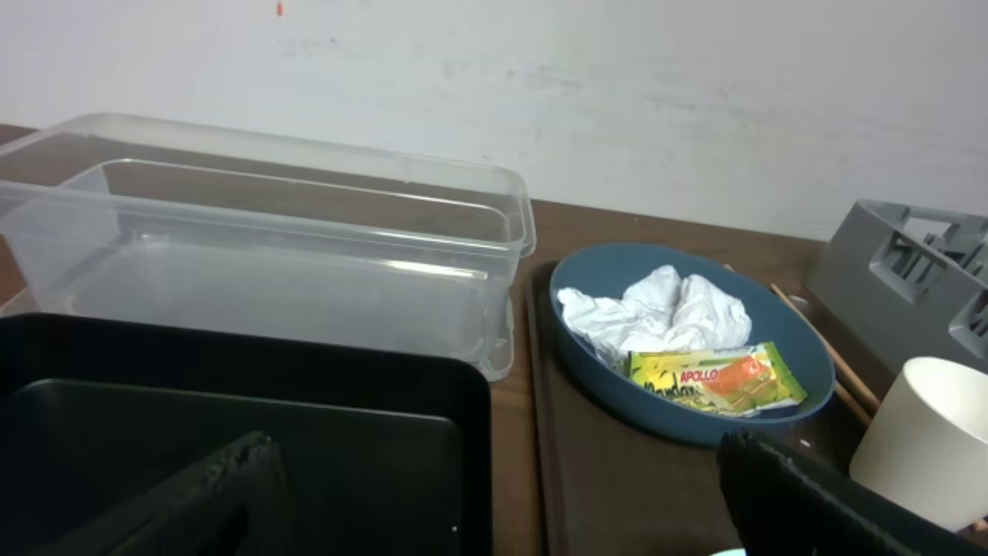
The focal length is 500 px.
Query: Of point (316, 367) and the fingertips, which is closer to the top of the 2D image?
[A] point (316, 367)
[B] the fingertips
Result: [A] point (316, 367)
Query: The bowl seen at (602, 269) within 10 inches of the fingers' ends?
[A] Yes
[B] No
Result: [B] No
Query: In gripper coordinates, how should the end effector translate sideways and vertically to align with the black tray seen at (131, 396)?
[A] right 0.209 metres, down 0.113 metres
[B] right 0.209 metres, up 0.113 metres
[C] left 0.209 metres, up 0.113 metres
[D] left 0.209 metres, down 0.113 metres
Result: [D] left 0.209 metres, down 0.113 metres
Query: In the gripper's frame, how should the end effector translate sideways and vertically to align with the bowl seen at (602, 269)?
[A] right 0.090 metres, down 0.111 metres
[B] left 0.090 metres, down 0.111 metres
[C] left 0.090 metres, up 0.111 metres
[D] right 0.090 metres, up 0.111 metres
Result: [A] right 0.090 metres, down 0.111 metres
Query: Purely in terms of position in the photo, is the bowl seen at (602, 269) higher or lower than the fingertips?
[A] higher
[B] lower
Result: [A] higher
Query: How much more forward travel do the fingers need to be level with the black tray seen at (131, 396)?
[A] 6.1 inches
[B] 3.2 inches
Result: [A] 6.1 inches
